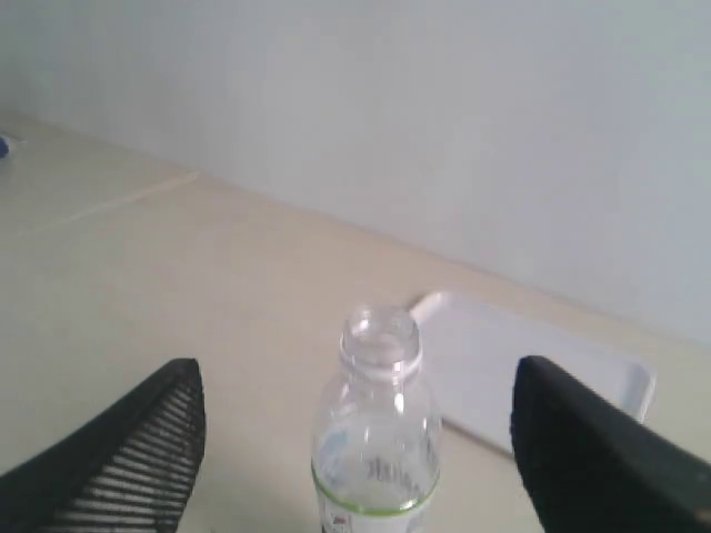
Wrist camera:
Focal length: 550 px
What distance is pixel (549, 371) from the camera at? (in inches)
4.0
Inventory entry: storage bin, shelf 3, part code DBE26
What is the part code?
DBE26
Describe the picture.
Two dark gripper fingers are on either side of a clear container on a beige surface, with a flat white object behind it and a pale wall in the background.
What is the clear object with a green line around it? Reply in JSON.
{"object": "bottle"}
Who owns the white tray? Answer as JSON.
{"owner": null, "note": "can't tell from the photo"}
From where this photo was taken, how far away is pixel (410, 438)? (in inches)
10.8
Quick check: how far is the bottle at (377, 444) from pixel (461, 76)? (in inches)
19.6
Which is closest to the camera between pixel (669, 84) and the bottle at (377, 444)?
bottle at (377, 444)
